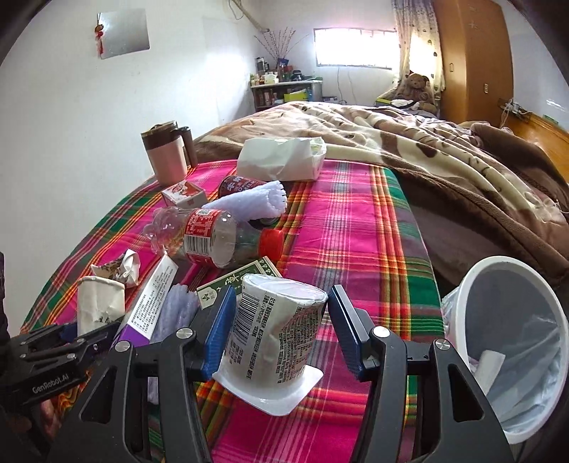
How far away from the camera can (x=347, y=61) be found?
1810mm

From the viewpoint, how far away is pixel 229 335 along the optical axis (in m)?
0.10

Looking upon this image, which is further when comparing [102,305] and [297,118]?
[297,118]

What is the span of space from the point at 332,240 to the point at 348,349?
0.575ft

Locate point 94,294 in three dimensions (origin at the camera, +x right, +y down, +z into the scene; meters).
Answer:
(-0.154, 0.048, 0.129)

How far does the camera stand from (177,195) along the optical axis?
30.6 centimetres

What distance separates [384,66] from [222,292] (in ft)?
9.08

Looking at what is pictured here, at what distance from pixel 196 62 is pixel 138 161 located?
960 millimetres

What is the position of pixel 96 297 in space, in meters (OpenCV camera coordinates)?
(-0.152, 0.050, 0.130)

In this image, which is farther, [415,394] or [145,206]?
[145,206]

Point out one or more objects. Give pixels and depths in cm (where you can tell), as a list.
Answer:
- lined bin (473, 281)
- upside-down yogurt cup (274, 338): 9.0 cm

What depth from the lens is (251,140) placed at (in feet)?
1.19

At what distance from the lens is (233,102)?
1847 millimetres

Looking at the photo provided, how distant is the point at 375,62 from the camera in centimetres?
168.9

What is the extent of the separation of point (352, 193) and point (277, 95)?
2.38 m

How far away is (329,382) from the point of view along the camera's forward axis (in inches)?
5.10

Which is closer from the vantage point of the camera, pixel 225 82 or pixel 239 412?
pixel 239 412

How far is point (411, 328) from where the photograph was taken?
0.489 feet
